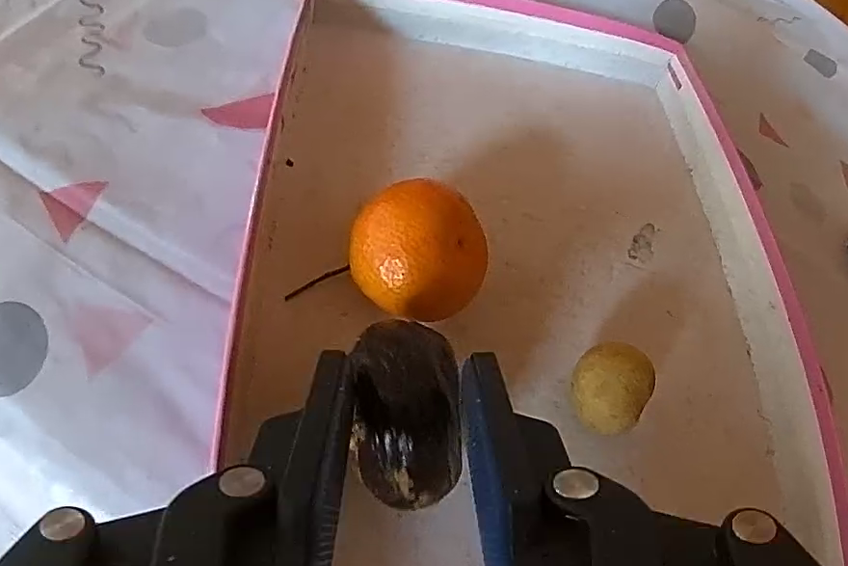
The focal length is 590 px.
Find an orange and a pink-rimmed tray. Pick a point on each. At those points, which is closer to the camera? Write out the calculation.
Orange: pixel (417, 248), depth ≈ 15.3 cm
Pink-rimmed tray: pixel (759, 217), depth ≈ 20.3 cm
Compare the depths: 15.3 < 20.3
Closer to the camera: orange
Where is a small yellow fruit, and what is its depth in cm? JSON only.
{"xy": [613, 386], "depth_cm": 15.2}
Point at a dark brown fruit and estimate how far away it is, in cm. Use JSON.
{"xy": [406, 415], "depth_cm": 11.7}
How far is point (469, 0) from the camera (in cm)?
25.5
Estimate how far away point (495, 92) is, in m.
0.252
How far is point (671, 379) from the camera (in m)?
0.182
